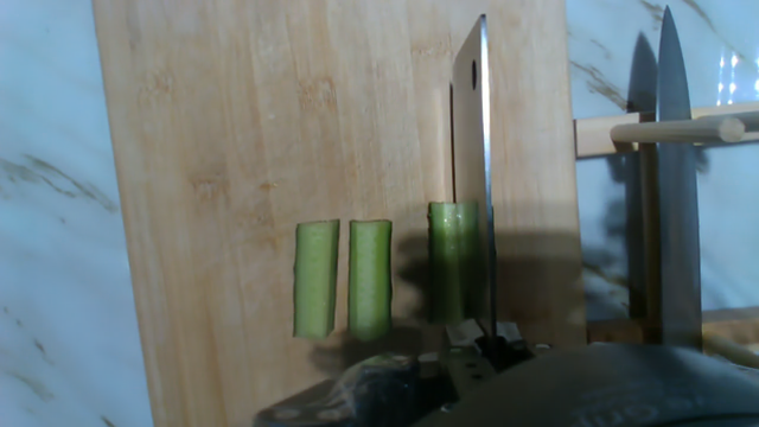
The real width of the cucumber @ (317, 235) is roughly twenty-one millimetres.
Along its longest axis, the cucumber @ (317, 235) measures sixty millimetres.
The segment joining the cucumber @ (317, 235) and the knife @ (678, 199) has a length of one hundred eighty millimetres.
